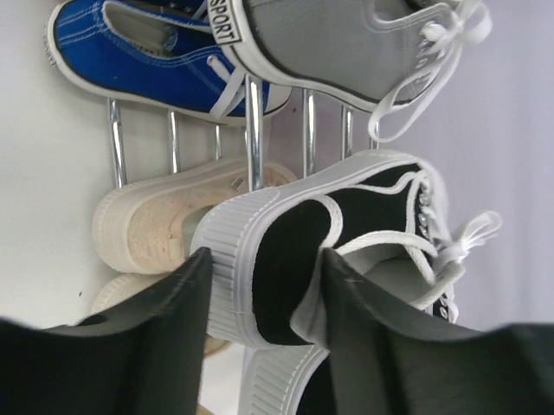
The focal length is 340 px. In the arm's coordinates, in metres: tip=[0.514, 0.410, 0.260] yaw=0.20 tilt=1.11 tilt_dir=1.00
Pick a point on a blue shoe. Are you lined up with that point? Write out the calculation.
Blue shoe: pixel (124, 51)
Spot straight below the gripper: (268, 256)
Gap right in the image ~ 0.024 m (measured parallel to the ground, though from here the point appears left of the landing spot)
Gap up in the image ~ 0.112 m
Image right, in the arm's axes = (cos(yaw), sin(yaw)) = (cos(0.20), sin(0.20)) = (0.980, 0.199)
Image up, in the arm's axes = (-sin(yaw), cos(yaw)) = (-0.199, 0.980)
Move = gap right * image right + gap up * image up = 0.024 * (0.980, 0.199) + 0.112 * (-0.199, 0.980) = (0.001, 0.115) m
Target = tip + move = (0.514, 0.410) + (0.001, 0.115) = (0.515, 0.525) m
Distance to move = sqrt(0.001**2 + 0.115**2) = 0.115 m
Lined up (within 0.02 m)? 0.115 >= 0.02, so no
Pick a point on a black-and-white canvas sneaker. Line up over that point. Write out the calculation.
Black-and-white canvas sneaker: pixel (376, 207)
Spot straight below the gripper: (268, 256)
Gap right in the image ~ 0.050 m
Gap up in the image ~ 0.017 m
Image right, in the arm's axes = (cos(yaw), sin(yaw)) = (cos(0.20), sin(0.20)) = (0.980, 0.199)
Image up, in the arm's axes = (-sin(yaw), cos(yaw)) = (-0.199, 0.980)
Move = gap right * image right + gap up * image up = 0.050 * (0.980, 0.199) + 0.017 * (-0.199, 0.980) = (0.046, 0.027) m
Target = tip + move = (0.514, 0.410) + (0.046, 0.027) = (0.560, 0.437) m
Distance to move = sqrt(0.046**2 + 0.027**2) = 0.053 m
Lined up before moving (within 0.02 m)? 0.053 >= 0.02, so no
